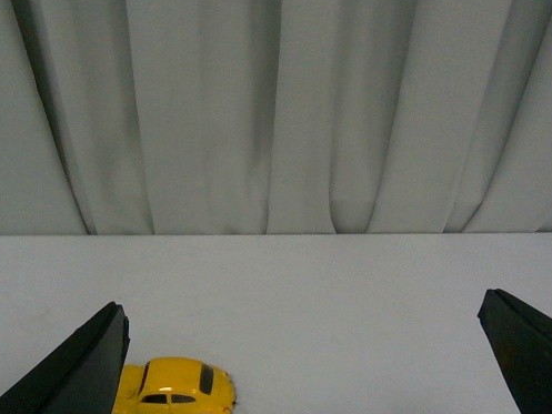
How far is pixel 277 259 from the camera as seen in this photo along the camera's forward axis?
538 mm

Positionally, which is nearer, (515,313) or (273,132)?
(515,313)

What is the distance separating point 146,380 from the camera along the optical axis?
340mm

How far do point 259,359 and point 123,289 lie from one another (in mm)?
178

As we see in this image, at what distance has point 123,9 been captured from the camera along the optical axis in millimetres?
405

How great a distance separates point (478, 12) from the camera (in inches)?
15.78

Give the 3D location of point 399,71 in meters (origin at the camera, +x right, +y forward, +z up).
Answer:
(0.125, 0.456, 0.138)

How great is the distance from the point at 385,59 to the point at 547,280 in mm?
312

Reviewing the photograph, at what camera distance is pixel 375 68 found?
452mm

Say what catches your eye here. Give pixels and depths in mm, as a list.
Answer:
- white table (393, 301): 481 mm
- yellow beetle toy (171, 392): 332 mm

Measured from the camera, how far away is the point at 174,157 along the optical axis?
0.483 m

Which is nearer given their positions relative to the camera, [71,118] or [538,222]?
[71,118]

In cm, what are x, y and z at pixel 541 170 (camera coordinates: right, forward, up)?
(29.9, 51.5, 4.1)

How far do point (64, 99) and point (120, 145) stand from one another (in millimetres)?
79

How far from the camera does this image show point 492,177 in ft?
1.744

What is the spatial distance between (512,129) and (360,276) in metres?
0.229

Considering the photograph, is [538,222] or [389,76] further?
[538,222]

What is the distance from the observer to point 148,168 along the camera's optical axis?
49.2 centimetres
